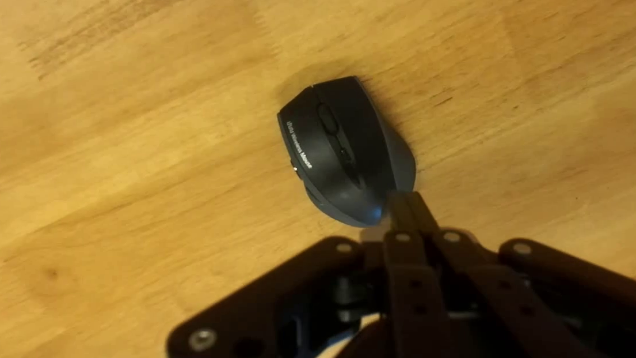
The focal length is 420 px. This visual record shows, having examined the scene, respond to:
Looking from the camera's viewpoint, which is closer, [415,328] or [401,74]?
[415,328]

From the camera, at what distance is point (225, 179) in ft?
0.913

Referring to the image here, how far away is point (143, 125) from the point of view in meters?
0.262

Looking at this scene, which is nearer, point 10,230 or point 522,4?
point 522,4

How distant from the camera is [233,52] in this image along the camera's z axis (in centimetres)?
24.9

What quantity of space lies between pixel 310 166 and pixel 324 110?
0.033 m

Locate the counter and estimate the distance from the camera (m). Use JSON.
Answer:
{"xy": [126, 135], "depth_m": 0.264}

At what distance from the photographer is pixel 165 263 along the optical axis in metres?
0.299

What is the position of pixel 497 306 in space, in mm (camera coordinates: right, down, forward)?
(38, 27, 90)

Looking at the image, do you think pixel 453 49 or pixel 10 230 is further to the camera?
pixel 10 230

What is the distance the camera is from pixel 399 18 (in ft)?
0.813

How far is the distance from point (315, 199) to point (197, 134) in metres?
0.085

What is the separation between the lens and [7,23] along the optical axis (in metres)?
0.237

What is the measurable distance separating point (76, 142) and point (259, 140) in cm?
11.2

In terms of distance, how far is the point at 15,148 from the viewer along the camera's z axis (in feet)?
0.862

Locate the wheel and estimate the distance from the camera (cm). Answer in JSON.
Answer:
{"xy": [328, 117], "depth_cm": 24.2}

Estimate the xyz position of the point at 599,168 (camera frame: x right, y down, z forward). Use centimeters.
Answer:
(19.5, -0.7, 29.1)

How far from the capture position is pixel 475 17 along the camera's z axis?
0.819 ft

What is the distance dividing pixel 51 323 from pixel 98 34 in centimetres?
21.1
